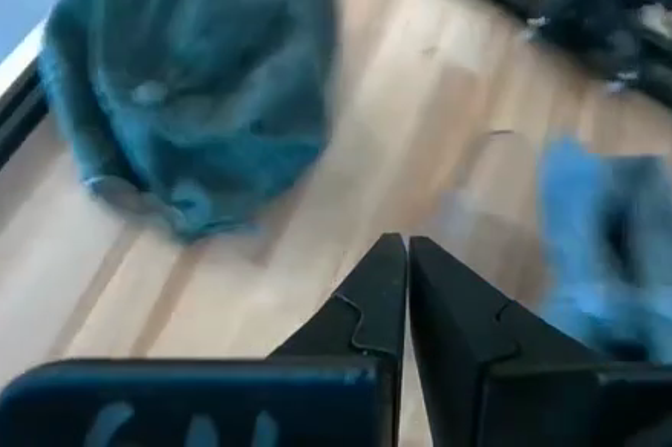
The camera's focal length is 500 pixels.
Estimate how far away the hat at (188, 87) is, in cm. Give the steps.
Physical size ~ 18.1 cm
Opposite edges: (56, 119), (332, 54)
Apparent size = sqrt((332 - 56)**2 + (119 - 54)**2) = 284 px
Depth = focal length * physical size / apparent size = 500 * 18.1 / 284 = 31.9 cm
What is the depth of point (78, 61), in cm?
29.4
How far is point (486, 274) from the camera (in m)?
0.400
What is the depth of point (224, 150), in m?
0.309
